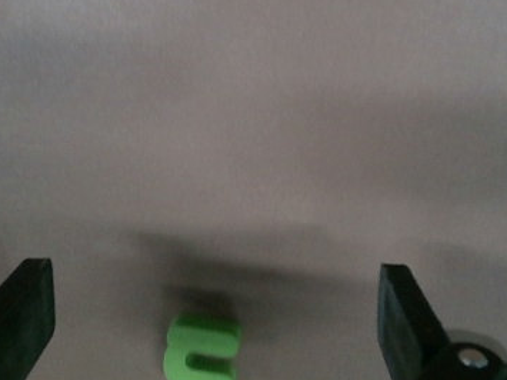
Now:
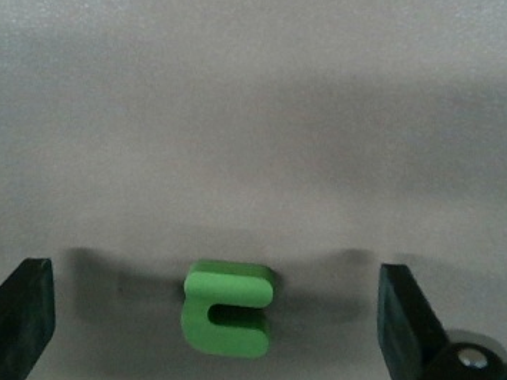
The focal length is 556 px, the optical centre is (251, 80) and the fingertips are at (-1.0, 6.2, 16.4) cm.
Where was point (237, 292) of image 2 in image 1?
[210, 344]
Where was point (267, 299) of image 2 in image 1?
[234, 349]
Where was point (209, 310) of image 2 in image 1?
[186, 358]
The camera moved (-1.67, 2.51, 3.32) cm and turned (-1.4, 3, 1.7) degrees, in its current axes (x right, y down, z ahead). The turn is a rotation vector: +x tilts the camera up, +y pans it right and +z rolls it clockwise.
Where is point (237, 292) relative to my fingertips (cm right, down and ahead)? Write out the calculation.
Match in image 1: (210, 344)
Lens distortion: small
With the camera's turn undone = (210, 344) rotated by (1.4, -3, -1.7) degrees = (189, 330)
Shift in x = 189 - 237 = -48 px
Pixels from centre = 189 - 251 = -62 px
Depth = (focal length × move right - pixels from centre × move ahead) / shift = (556 × (-1.67) - (-62) × 3.32) / (-48) = (-928.52 - (-205.84)) / (-48) = -722.68 / (-48) = 15.1 cm
Right of the camera = (x - centre x) × depth / focal length = (237 - 251) × 15.1 / 556 = -0.4 cm
Down from the camera = (y - centre y) × depth / focal length = (292 - 80) × 15.1 / 556 = 5.8 cm
Offset = (right, down, depth) - fingertips = (-0.4, 5.8, 15.1) - (-1.0, 6.2, 16.4) = (0.6, -0.4, -1.3) cm
Between the fingers? yes
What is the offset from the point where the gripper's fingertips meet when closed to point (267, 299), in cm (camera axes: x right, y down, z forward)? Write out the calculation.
Match in image 1: (234, 349)
Lens distortion: small
With the camera's turn undone = (234, 349) rotated by (1.4, -3, -1.7) degrees = (213, 334)
Shift in x = 213 - 267 = -54 px
Pixels from centre = 213 - 251 = -38 px
Depth = (focal length × move right - pixels from centre × move ahead) / shift = (556 × (-1.67) - (-38) × 3.32) / (-54) = (-928.52 - (-126.16)) / (-54) = -802.36 / (-54) = 14.9 cm
Right of the camera = (x - centre x) × depth / focal length = (267 - 251) × 14.9 / 556 = 0.4 cm
Down from the camera = (y - centre y) × depth / focal length = (299 - 80) × 14.9 / 556 = 5.9 cm
Offset = (right, down, depth) - fingertips = (0.4, 5.9, 14.9) - (-1.0, 6.2, 16.4) = (1.4, -0.3, -1.5) cm
Between the fingers? yes
